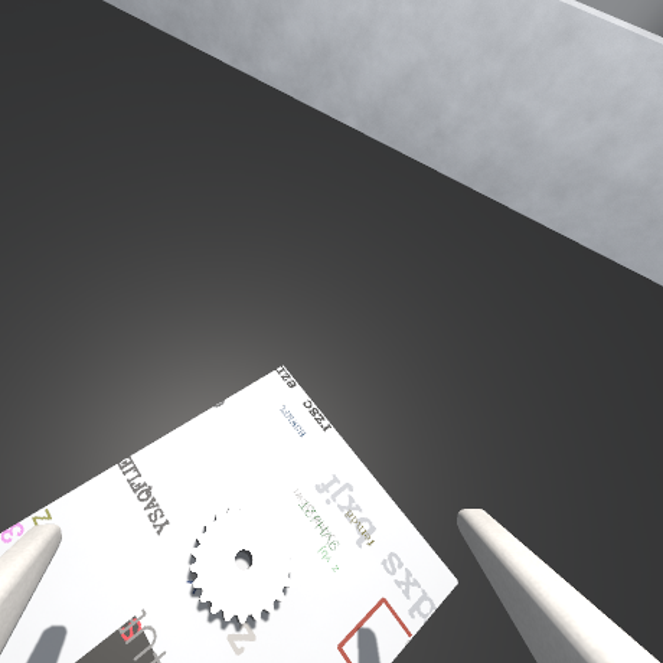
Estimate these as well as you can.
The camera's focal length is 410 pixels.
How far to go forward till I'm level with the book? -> 1.9 inches
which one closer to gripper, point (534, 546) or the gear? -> the gear
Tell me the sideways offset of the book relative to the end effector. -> 2.0 inches left
